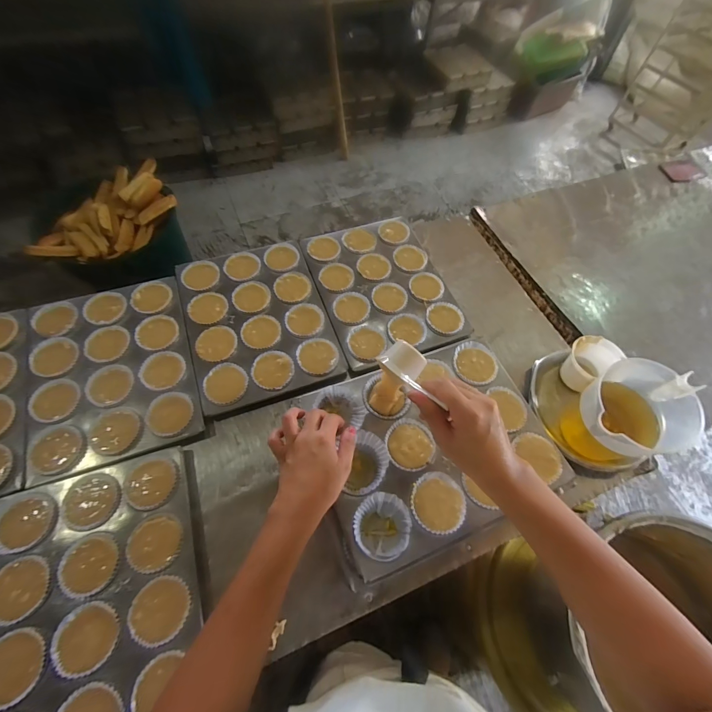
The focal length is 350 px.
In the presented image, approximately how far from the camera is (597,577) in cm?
29.9

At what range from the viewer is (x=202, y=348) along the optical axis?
0.589m

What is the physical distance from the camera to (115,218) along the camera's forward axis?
4.026 feet

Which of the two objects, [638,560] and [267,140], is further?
[267,140]

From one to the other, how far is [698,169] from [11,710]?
1.700 metres

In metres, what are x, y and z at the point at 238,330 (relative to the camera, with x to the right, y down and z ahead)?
(-0.206, -0.045, 0.616)

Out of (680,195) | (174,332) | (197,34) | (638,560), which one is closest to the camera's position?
(174,332)

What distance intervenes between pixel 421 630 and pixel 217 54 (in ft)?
9.172

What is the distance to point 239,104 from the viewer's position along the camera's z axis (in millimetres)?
2011

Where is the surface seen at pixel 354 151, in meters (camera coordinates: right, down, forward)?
(-0.013, -1.357, 2.334)

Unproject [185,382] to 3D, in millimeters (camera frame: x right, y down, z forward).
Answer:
(-274, 42, 565)

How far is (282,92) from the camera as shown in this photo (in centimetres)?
203.4

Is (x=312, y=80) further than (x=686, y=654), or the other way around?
(x=312, y=80)

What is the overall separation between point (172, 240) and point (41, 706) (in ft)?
4.104

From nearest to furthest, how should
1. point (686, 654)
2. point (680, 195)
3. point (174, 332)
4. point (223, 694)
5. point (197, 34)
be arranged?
point (686, 654)
point (223, 694)
point (174, 332)
point (680, 195)
point (197, 34)

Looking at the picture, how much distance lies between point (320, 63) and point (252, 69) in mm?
381

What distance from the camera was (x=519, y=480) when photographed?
338 millimetres

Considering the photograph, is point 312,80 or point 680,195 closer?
point 680,195

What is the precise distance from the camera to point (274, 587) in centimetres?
34.5

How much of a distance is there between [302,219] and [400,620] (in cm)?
192.8

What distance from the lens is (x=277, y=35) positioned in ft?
6.316

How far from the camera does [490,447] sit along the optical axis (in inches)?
13.08

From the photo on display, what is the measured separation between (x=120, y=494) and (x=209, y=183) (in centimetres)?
205.0
